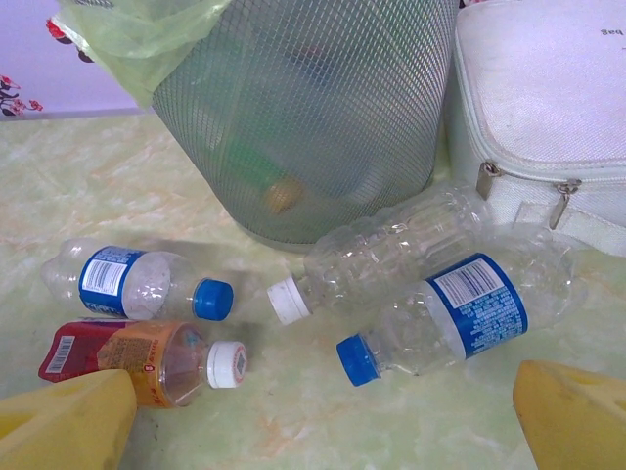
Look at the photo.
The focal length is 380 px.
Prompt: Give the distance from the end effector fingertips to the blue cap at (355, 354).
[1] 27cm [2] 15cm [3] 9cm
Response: [2]

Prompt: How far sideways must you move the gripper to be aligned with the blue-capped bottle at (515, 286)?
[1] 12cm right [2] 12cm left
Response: [1]

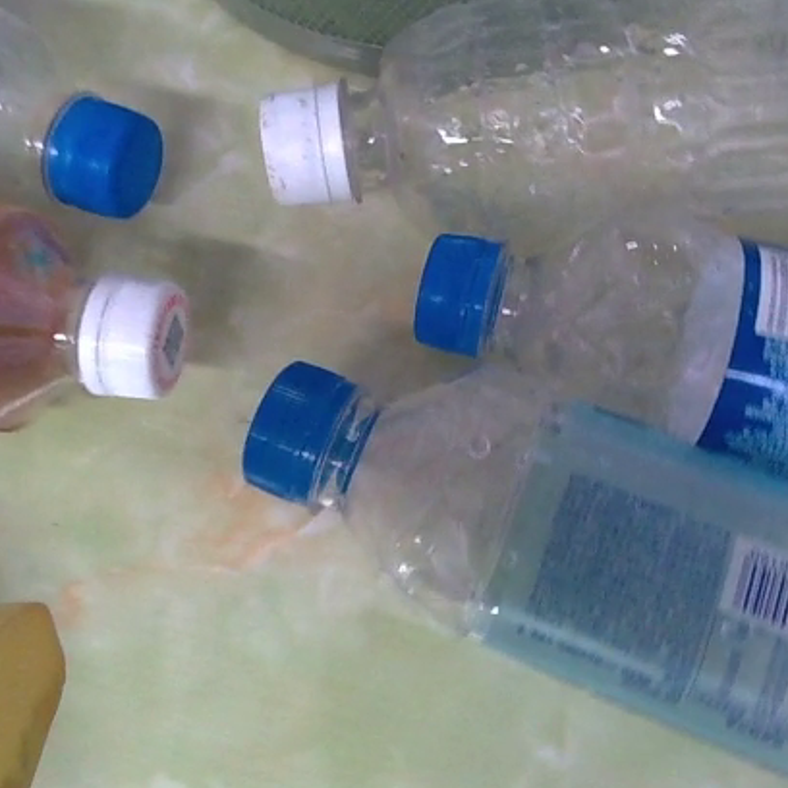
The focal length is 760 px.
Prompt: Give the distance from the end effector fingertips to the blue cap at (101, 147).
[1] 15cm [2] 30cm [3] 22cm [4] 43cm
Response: [1]

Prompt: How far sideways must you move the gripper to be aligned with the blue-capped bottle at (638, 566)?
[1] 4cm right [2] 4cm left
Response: [1]

